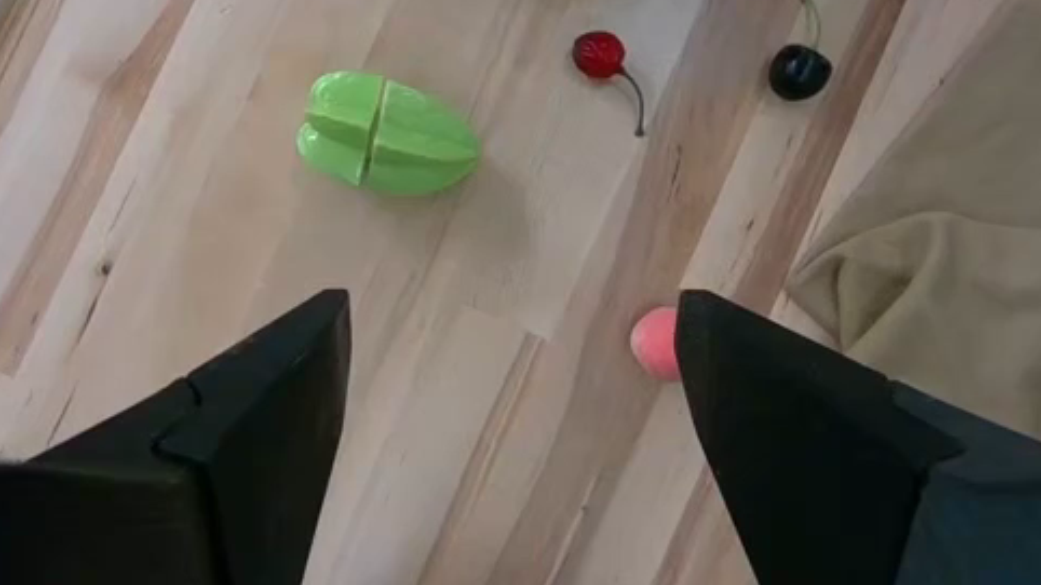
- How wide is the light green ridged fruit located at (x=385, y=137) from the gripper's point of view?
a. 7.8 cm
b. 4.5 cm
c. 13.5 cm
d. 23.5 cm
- b
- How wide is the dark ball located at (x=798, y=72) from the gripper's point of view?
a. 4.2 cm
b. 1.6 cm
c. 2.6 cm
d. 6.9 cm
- c
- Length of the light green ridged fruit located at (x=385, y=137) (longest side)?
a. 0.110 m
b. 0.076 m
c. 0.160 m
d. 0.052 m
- b
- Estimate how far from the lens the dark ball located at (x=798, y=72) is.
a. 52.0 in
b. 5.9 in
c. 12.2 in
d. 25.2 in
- c
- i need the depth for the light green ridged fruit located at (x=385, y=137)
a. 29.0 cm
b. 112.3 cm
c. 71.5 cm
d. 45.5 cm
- a
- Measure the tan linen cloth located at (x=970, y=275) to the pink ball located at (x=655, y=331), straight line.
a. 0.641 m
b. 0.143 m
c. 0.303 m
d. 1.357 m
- b
